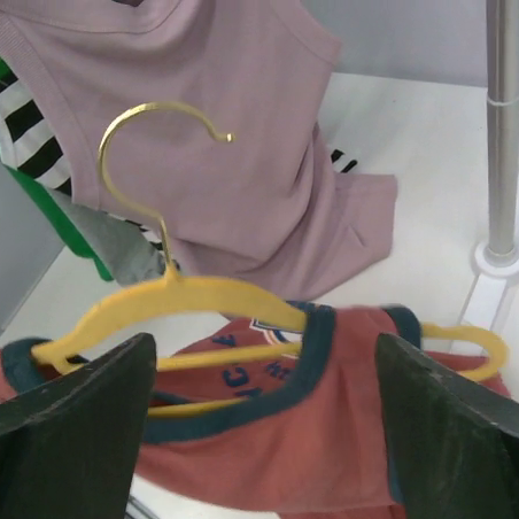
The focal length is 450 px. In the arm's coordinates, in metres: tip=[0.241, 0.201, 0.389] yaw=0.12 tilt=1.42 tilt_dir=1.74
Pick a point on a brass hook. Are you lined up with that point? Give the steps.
Brass hook: at (157, 106)
Spot straight below the gripper: (389, 478)
Gap right in the image: about -0.153 m
Gap up in the image: about 0.312 m
Image right, in the arm's axes = (cos(yaw), sin(yaw)) = (cos(0.12), sin(0.12)) = (0.993, 0.120)
Image up, in the arm's axes = (-sin(yaw), cos(yaw)) = (-0.120, 0.993)
Move = gap right * image right + gap up * image up = -0.153 * (0.993, 0.120) + 0.312 * (-0.120, 0.993) = (-0.189, 0.291) m
Target = tip + move = (0.241, 0.201) + (-0.189, 0.291) = (0.052, 0.492) m
Length of the move = sqrt((-0.189)^2 + 0.291^2) = 0.347 m
Lined up (within 0.02 m)? 0.347 >= 0.02, so no
